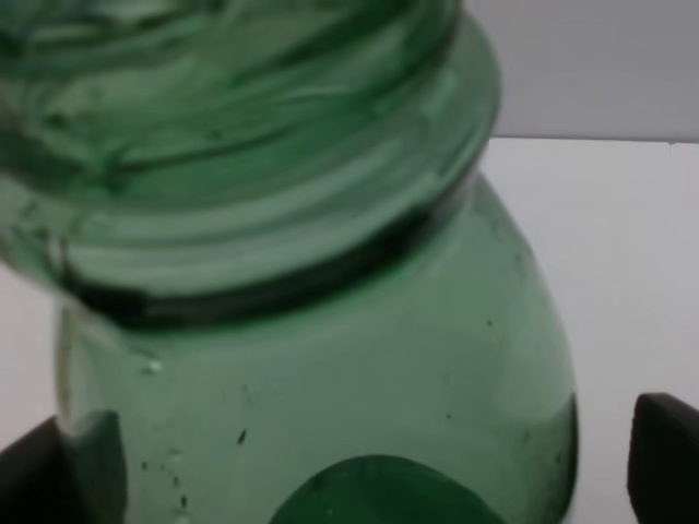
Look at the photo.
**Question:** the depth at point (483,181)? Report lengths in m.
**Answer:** 0.366

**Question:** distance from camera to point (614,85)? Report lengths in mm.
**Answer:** 347

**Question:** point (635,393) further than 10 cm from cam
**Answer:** Yes.

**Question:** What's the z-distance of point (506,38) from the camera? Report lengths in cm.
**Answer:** 34.3

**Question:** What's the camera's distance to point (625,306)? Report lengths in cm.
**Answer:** 30.6

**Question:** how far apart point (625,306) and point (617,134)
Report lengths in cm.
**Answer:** 11.2

